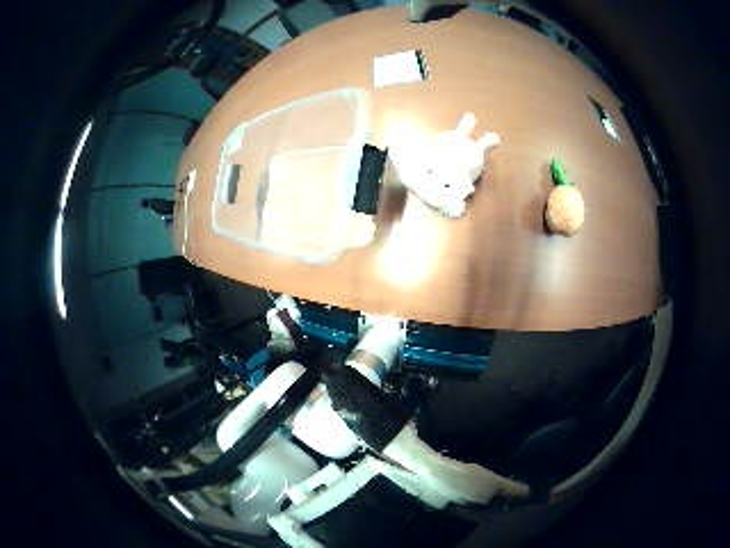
> The spot at [299, 288] — depth? Report lengths in cm.
roughly 52.2 cm
> From the camera's point of view, is the spot at [334, 243] or the spot at [459, 393] farther away?
the spot at [459, 393]
> Could you estimate how far the spot at [482, 211] is from the camera? Report lengths in cm.
roughly 29.8 cm
> What distance is the spot at [471, 218] from the camera at? Report lengths in cm.
roughly 31.0 cm
> From the camera, how far is the spot at [236, 204]? Report lengths in cm.
roughly 43.9 cm
